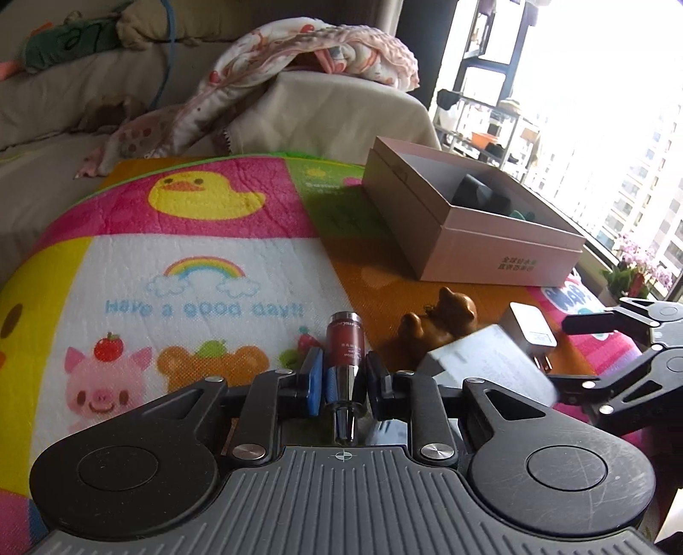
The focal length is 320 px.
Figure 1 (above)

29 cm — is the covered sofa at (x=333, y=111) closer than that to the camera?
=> No
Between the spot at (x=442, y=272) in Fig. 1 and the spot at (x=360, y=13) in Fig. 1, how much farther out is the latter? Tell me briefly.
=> Looks like 37.9 cm.
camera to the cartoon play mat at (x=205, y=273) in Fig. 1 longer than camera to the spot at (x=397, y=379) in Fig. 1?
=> Yes
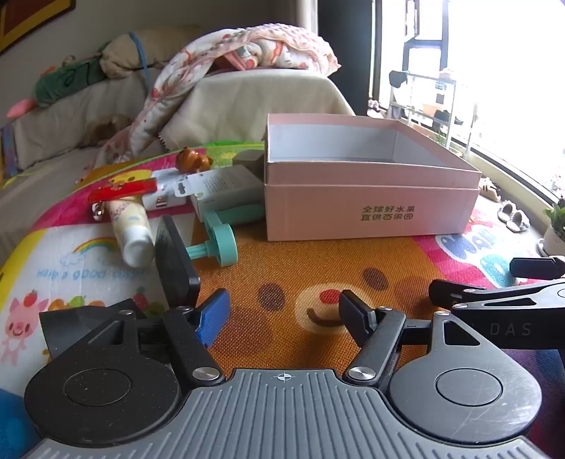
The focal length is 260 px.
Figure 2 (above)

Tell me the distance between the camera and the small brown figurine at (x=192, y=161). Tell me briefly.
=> 28.3 cm or so.
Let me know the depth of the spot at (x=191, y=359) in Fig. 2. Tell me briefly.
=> About 6.4 cm.
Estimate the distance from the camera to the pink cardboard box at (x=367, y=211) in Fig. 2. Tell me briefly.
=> Approximately 20.2 cm.
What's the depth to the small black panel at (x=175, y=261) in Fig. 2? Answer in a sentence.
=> The camera is 14.9 cm from the small black panel at (x=175, y=261) in Fig. 2.
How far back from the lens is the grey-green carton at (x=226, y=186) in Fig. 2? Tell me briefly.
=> 24.3 cm from the camera.
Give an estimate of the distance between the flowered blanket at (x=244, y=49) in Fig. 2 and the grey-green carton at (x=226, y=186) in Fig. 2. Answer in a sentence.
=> I get 33.1 cm.
